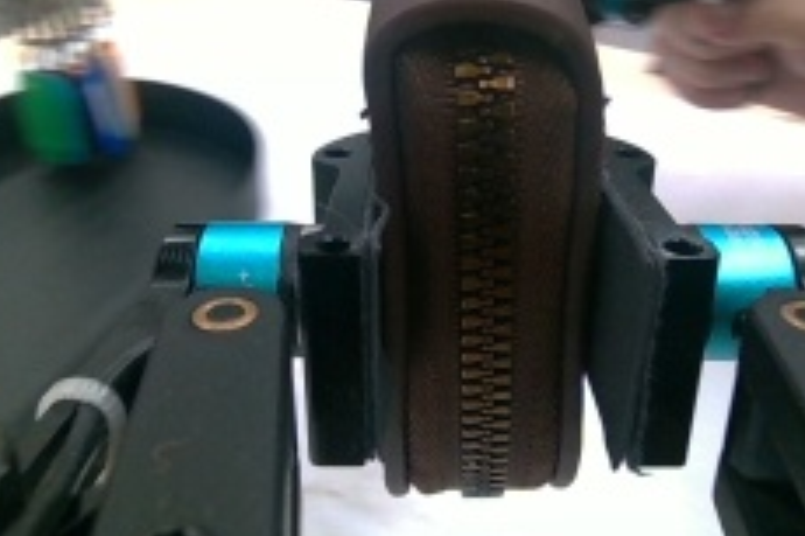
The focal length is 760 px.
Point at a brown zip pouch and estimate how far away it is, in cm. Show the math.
Location: (477, 54)
Endpoints: (376, 176), (599, 167)
Size in the image = √((599 − 376)² + (176 − 167)²) = 223 px
Real size ≈ 2.5 cm
Distance from the camera = focal length × real size ÷ size in the image = 760 × 2.5 ÷ 223 = 8.5 cm
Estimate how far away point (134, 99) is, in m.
0.40
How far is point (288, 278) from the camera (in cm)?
8.7
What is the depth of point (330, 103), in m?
0.46
